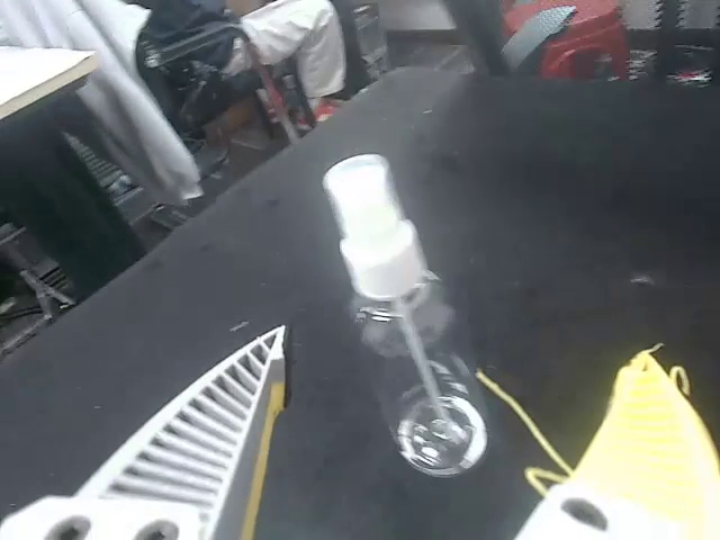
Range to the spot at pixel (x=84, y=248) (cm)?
approximately 133 centimeters

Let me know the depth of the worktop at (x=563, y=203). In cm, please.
approximately 35 centimeters

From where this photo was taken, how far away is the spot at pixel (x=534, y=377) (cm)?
approximately 25 centimeters

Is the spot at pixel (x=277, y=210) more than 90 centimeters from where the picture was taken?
no

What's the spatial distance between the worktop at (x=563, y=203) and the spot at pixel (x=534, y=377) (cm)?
approximately 15 centimeters

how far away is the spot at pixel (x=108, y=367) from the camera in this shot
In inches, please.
approximately 14 inches

